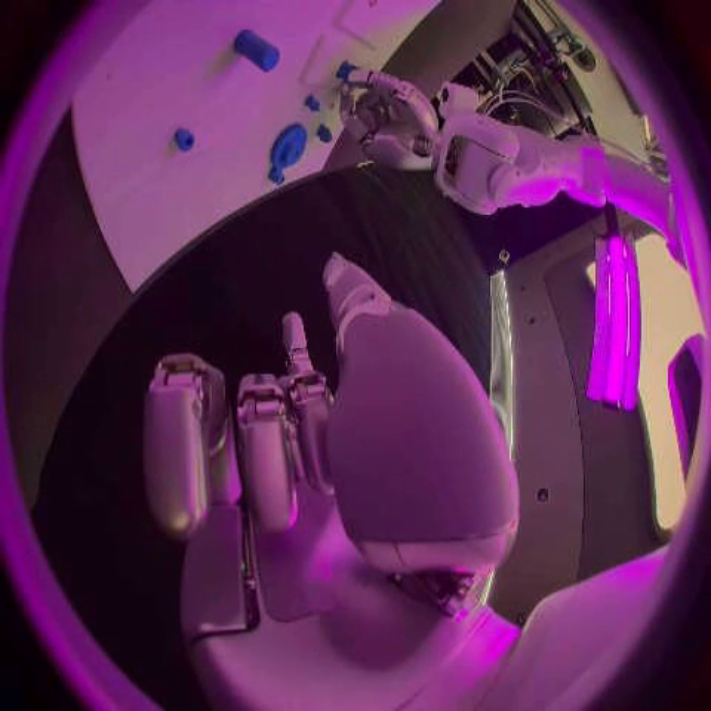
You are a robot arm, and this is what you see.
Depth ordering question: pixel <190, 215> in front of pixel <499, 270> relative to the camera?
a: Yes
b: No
a: Yes

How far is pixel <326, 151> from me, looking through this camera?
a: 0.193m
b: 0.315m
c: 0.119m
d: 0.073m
b: 0.315m

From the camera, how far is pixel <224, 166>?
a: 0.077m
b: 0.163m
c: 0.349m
b: 0.163m

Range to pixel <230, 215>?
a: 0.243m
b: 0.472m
a: 0.243m

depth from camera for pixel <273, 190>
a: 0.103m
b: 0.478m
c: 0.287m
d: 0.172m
c: 0.287m

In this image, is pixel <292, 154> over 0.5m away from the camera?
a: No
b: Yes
a: No

